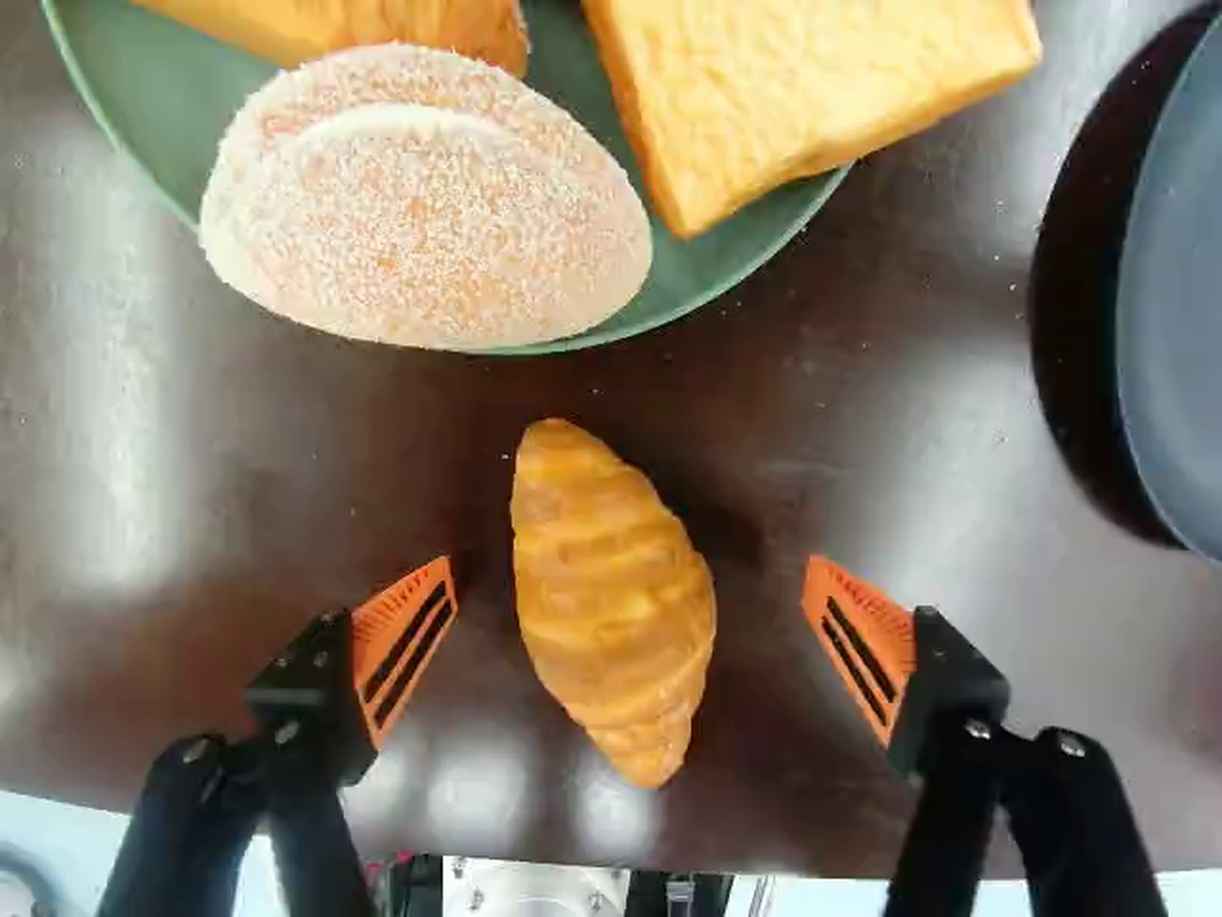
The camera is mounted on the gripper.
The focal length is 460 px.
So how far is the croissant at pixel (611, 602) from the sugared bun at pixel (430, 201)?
~11.3 centimeters.

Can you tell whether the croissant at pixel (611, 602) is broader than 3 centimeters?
Yes.

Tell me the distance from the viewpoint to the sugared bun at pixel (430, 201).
~9.3 centimeters.

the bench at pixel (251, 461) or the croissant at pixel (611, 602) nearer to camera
The croissant.

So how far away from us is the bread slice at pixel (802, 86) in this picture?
~11.7 centimeters.

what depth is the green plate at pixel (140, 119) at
~12.4 centimeters.

